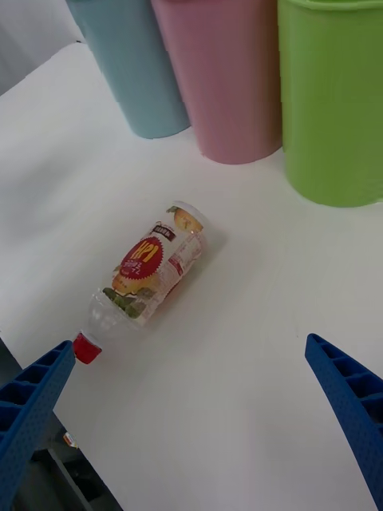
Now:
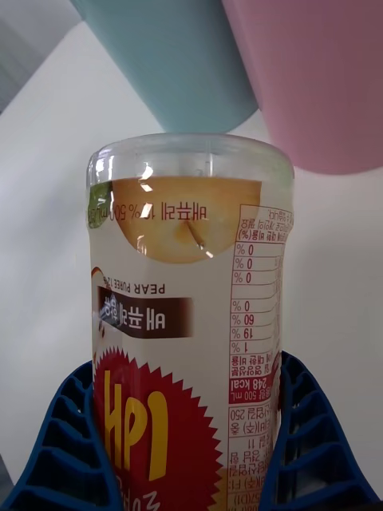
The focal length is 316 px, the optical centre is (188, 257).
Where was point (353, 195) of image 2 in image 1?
[234, 175]
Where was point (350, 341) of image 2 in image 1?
[218, 244]
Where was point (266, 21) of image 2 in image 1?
[187, 76]
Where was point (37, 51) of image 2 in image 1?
[28, 55]
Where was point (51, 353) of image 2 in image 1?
[34, 259]
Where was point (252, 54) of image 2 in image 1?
[183, 90]
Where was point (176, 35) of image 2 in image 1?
[146, 72]
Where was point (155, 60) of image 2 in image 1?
[131, 83]
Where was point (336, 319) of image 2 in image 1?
[213, 234]
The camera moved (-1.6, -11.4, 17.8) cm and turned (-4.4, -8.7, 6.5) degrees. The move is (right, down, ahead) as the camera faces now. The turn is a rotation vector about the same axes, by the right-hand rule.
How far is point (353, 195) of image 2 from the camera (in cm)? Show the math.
Match in image 1: (234, 175)
Lens distortion: small
Without the rotation = (234, 175) rotated by (4.4, 8.7, -6.5) degrees = (274, 138)
Disparity in x = 274 - 353 = -79 px
Pixels from centre = 274 - 188 = 86 px
Depth = (focal length * move right - pixels from centre * move ahead) / disparity = (316 * (-1.6) - 86 * 17.8) / (-79) = (-505.6 - 1530.8) / (-79) = -2036.4 / (-79) = 25.8 cm
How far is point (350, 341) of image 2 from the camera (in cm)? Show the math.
Match in image 1: (218, 244)
Lens distortion: small
Without the rotation = (218, 244) rotated by (4.4, 8.7, -6.5) degrees = (265, 213)
Disparity in y = 213 - 341 = -128 px
Pixels from centre = 213 - 257 = -44 px
Depth = (focal length * move down - pixels from centre * move ahead) / disparity = (316 * (-11.4) - (-44) * 17.8) / (-128) = (-3602.4 - (-783.2)) / (-128) = -2819.2 / (-128) = 22.0 cm
